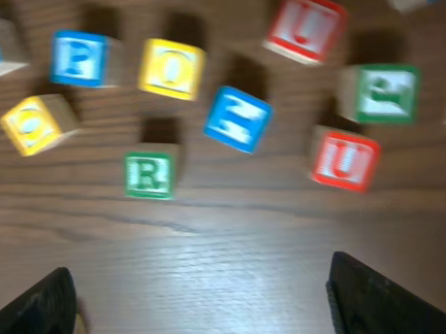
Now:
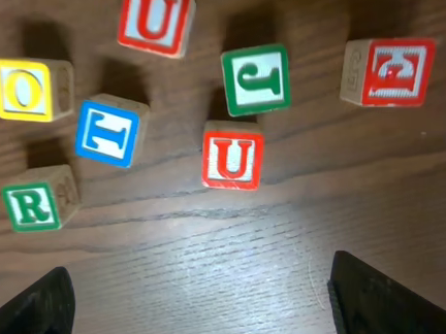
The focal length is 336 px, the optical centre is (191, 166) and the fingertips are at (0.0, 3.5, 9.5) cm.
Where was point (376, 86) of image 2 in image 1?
out of view
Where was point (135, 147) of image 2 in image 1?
[261, 136]
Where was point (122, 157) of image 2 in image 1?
[248, 142]
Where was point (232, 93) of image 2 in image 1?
[359, 101]
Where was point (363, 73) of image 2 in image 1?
out of view
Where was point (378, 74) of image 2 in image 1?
out of view
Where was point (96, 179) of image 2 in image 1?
[202, 163]
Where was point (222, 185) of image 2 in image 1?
[331, 182]
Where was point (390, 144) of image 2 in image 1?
out of view
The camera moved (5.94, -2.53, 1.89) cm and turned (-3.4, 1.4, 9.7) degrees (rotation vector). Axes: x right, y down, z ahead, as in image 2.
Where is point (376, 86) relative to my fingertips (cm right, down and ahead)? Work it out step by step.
Same point in image 1: out of view, so can't triangulate
Depth by eye: about 15.5 cm
Right of the camera = (x - centre x) * depth / focal length = (376 - 191) * 15.5 / 336 = 8.5 cm
Down from the camera = (y - centre y) * depth / focal length = (86 - 166) * 15.5 / 336 = -3.7 cm
Offset = (right, down, depth) - fingertips = (8.5, -3.7, 15.5) - (0.0, 3.5, 9.5) = (8.5, -7.2, 6.0) cm
Would the fingertips close on that exact spot? no
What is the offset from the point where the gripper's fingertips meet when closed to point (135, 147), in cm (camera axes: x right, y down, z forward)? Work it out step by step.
Same point in image 1: (261, 136)
Lens distortion: small
Corrected for the turn = (261, 136) rotated by (3.4, -1.4, -9.7) degrees = (245, 105)
Parallax in x = 245 - 135 = 110 px
Pixels from centre = 245 - 191 = 54 px
Depth = (focal length * move right - pixels from centre * move ahead) / parallax = (336 * 5.94 - 54 * 1.89) / 110 = (1995.84 - 102.06) / 110 = 1893.78 / 110 = 17.2 cm
Right of the camera = (x - centre x) * depth / focal length = (135 - 191) * 17.2 / 336 = -2.9 cm
Down from the camera = (y - centre y) * depth / focal length = (147 - 166) * 17.2 / 336 = -1.0 cm
Offset = (right, down, depth) - fingertips = (-2.9, -1.0, 17.2) - (0.0, 3.5, 9.5) = (-2.9, -4.5, 7.7) cm
Would the fingertips close on that exact spot? no
